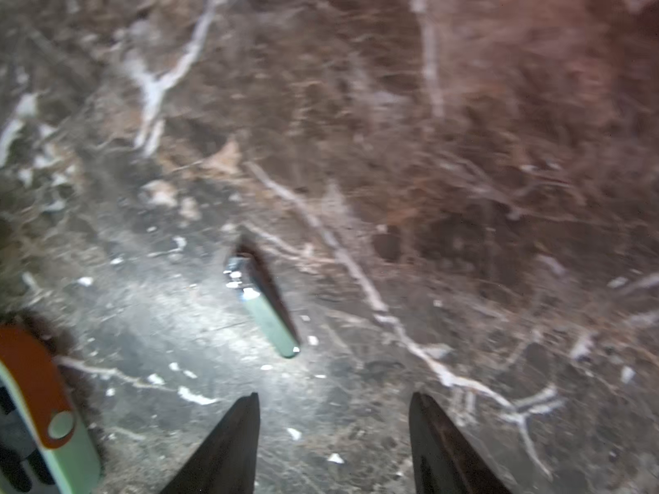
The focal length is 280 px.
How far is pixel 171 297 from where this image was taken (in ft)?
0.467

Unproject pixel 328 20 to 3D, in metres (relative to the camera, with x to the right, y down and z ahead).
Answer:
(0.000, -0.090, 0.120)

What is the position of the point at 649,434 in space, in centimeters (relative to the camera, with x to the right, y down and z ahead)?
(18.1, 9.9, 15.3)

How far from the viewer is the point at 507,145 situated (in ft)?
0.419

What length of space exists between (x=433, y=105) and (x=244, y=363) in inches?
5.96

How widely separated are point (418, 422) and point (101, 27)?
191 millimetres

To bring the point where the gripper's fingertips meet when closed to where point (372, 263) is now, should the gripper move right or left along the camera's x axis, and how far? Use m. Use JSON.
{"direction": "right", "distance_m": 0.021}

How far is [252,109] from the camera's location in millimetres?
127

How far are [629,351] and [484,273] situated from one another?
91 millimetres

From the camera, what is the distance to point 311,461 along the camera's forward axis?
15.9 cm

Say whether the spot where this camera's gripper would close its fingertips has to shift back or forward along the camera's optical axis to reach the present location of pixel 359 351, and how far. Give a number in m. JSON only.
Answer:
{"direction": "forward", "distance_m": 0.053}

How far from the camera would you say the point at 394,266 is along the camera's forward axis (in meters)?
0.138

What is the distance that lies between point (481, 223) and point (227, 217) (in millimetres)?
123

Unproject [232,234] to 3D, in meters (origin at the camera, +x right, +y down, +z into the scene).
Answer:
(-0.047, -0.005, 0.137)

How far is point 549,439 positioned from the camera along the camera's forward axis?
0.155 m

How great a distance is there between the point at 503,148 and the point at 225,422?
150 millimetres

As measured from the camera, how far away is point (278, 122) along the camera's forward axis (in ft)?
0.418

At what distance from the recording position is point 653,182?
0.130m

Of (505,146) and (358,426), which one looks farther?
(358,426)

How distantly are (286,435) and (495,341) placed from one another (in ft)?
0.409

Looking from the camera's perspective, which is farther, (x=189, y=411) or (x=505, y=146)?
(x=189, y=411)

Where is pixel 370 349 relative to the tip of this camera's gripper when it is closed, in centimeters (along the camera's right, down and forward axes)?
(2.1, -0.2, 5.2)

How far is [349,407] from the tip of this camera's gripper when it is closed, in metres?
0.067

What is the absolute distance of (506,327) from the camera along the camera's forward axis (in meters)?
0.143
